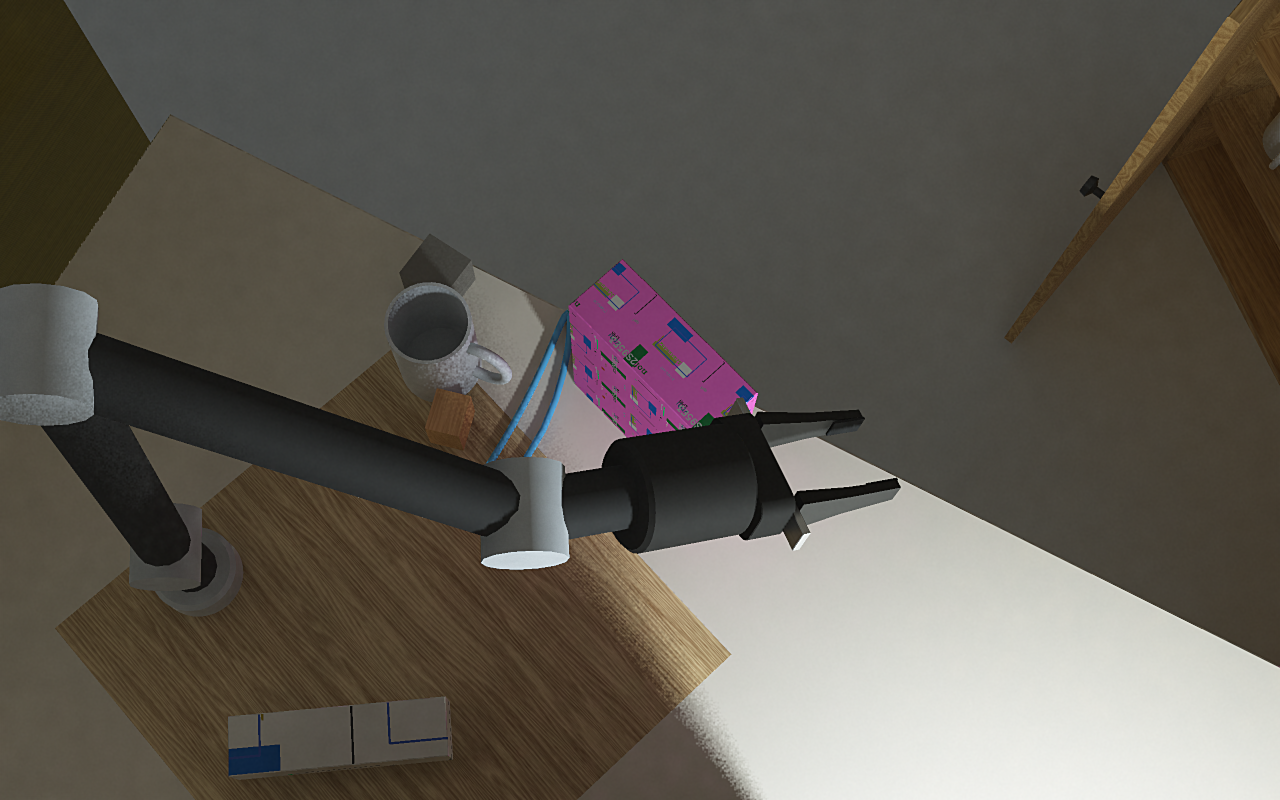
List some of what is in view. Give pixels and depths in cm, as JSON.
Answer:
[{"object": "box", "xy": [647, 359], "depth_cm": 120.5}, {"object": "block", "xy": [438, 266], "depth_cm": 138.6}]

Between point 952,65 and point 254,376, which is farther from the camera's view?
point 952,65

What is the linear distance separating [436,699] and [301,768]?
0.119 m

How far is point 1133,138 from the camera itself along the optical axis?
2448 mm

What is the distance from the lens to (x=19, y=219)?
1.470 meters

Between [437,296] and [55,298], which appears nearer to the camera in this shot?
[55,298]

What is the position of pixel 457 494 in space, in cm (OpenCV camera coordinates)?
(-10.7, 5.5, 92.9)

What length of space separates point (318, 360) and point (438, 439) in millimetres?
137

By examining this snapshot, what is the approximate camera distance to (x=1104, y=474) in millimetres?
2284

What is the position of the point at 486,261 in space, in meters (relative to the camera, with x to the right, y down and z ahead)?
(-0.230, -0.207, 2.368)

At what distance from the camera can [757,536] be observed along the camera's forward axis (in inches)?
40.73

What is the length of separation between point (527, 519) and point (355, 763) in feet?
1.359

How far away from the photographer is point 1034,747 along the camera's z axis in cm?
131.4

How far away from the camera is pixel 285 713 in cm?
127.5

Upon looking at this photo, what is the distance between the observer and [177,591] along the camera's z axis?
130.6 centimetres

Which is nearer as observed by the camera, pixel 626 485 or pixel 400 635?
pixel 626 485

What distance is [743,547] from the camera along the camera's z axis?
1.361m

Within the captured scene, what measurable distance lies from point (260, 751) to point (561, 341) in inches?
17.07
